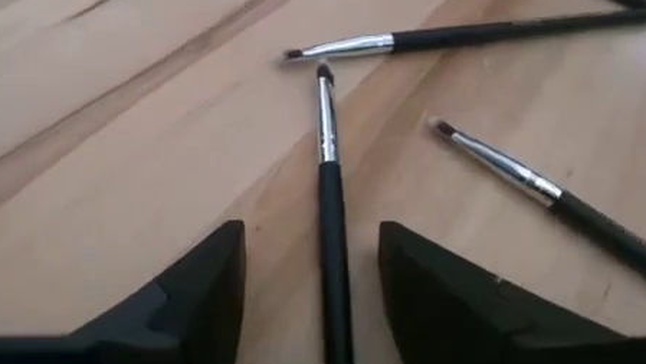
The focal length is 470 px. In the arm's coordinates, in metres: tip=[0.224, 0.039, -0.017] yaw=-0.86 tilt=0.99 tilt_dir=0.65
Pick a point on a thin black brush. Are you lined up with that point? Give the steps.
Thin black brush: at (333, 261)
Where the gripper would land if lowered vertically: (314, 246)
Gap right in the picture ≈ 0.004 m
Gap up in the picture ≈ -0.005 m
Picture right, in the arm's axes = (cos(yaw), sin(yaw)) = (cos(-0.86), sin(-0.86)) = (0.652, -0.758)
Picture up, in the arm's axes = (-sin(yaw), cos(yaw)) = (0.758, 0.652)
Move = gap right × picture right + gap up × picture up = 0.004 × (0.652, -0.758) + (-0.005) × (0.758, 0.652) = (-0.001, -0.006) m
Target = tip + move = (0.224, 0.039) + (-0.001, -0.006) = (0.223, 0.033) m
Distance to move = √((-0.001)² + (-0.006)²) = 0.006 m
Lined up (within 0.02 m)? 0.006 < 0.02, so yes
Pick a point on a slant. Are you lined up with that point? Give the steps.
Slant: at (569, 203)
Where the gripper would land if lowered vertically: (314, 246)
Gap right in the picture ≈ 0.066 m
Gap up in the picture ≈ 0.012 m
Picture right, in the arm's axes = (cos(yaw), sin(yaw)) = (cos(-0.86), sin(-0.86)) = (0.652, -0.758)
Picture up, in the arm's axes = (-sin(yaw), cos(yaw)) = (0.758, 0.652)
Move = gap right × picture right + gap up × picture up = 0.066 × (0.652, -0.758) + 0.012 × (0.758, 0.652) = (0.052, -0.042) m
Target = tip + move = (0.224, 0.039) + (0.052, -0.042) = (0.276, -0.003) m
Distance to move = √(0.052² + (-0.042)²) = 0.067 m
Lined up (within 0.02 m)? 0.067 ≥ 0.02, so no
